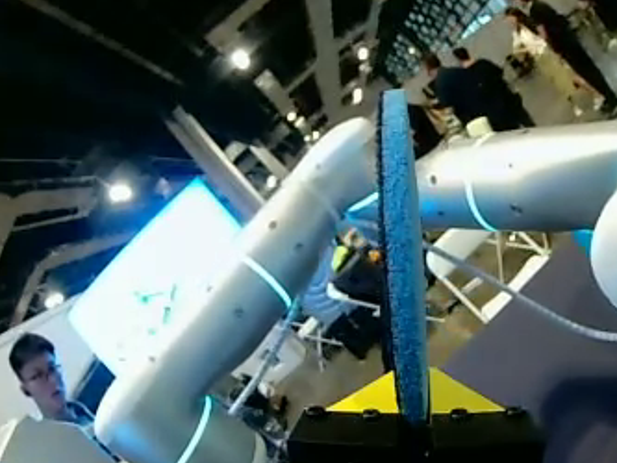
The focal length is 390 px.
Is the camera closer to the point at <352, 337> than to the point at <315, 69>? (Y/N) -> Y
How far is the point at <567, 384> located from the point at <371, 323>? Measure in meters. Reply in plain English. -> The segment joining the point at <567, 384> and the point at <371, 323> has a length of 2.86 meters.
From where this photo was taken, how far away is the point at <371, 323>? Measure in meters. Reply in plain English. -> From the lens, the point at <371, 323> is about 3.35 meters away.
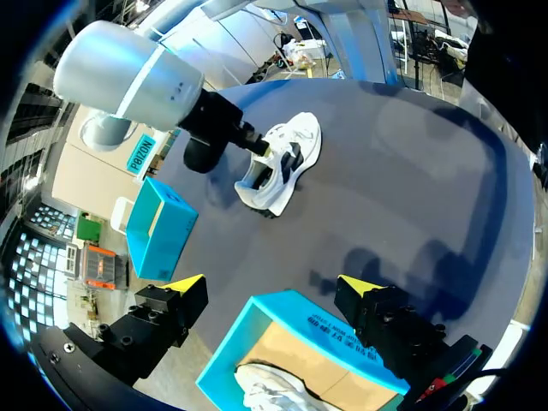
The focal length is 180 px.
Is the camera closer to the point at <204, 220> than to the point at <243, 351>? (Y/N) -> N
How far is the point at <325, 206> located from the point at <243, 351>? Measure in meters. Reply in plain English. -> The segment joining the point at <325, 206> and the point at <243, 351> has a length of 0.38 meters.
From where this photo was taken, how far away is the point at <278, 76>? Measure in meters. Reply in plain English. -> From the lens, the point at <278, 76> is about 2.02 meters away.
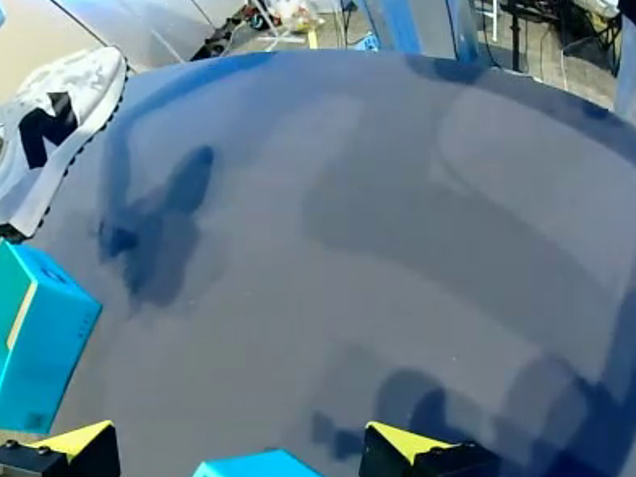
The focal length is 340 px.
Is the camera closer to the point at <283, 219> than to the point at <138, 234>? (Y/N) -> Y
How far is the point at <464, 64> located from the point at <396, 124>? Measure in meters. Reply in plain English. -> The segment joining the point at <464, 64> and the point at <396, 124> has a length of 0.20 meters.
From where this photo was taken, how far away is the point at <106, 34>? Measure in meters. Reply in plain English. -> From the lens, the point at <106, 34> is about 1.68 meters away.
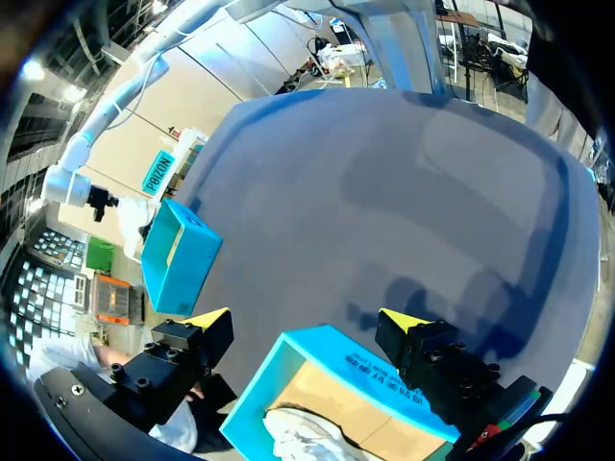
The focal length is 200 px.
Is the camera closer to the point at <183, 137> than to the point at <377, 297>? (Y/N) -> N
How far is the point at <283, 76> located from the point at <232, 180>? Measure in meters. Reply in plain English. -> The segment joining the point at <283, 76> and the point at <232, 180> has a length of 2.41 meters.
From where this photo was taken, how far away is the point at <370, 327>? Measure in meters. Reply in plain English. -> From the lens, the point at <370, 327> is about 0.32 meters away.
